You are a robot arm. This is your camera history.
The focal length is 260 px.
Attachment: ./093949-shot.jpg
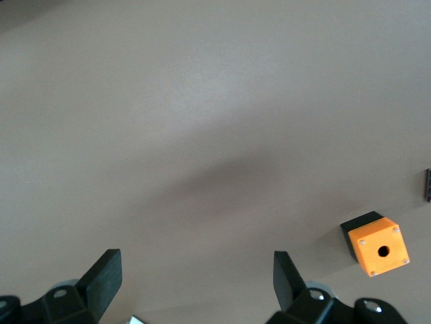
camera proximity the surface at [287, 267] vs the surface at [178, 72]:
surface at [287, 267]
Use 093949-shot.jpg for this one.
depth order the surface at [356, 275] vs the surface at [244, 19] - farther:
surface at [356, 275]
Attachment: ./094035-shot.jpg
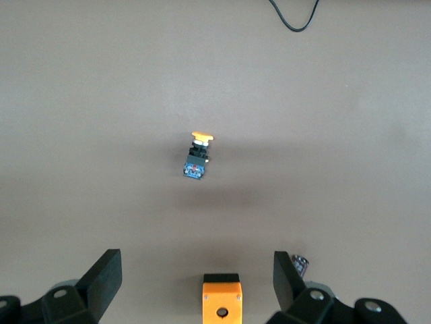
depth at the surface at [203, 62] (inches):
18.0
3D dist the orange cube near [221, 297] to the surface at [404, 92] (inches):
19.6
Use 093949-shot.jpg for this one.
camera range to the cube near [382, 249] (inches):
17.9
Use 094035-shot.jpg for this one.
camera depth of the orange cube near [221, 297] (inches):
18.3
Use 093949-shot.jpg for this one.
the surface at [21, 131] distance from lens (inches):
17.8
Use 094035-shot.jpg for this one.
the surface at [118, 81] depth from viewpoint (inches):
18.1
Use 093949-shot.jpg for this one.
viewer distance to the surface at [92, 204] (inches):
18.9
